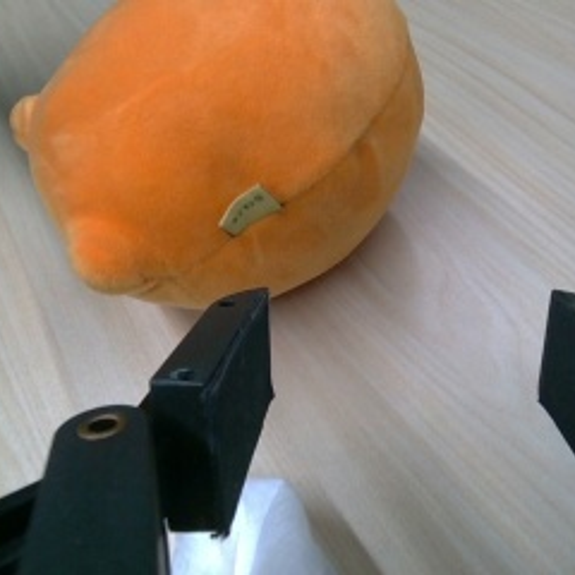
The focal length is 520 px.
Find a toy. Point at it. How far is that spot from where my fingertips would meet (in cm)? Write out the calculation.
Where the fingertips would meet: at (397, 317), depth: about 11.2 cm
Toy: at (216, 128), depth: about 14.6 cm
Ahead = object depth - fingertip depth = 14.6 - 11.2 = 3.4 cm
Right of the fingertips: about -4.8 cm
Down from the fingertips: about -5.1 cm
Straight-line distance = sqrt(ahead^2 + right^2 + down^2) = sqrt(3.4^2 + (-4.8)^2 + (-5.1)^2) = 7.8 cm
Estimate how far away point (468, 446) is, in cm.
17.6
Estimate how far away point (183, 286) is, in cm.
16.4
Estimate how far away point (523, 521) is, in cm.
16.1
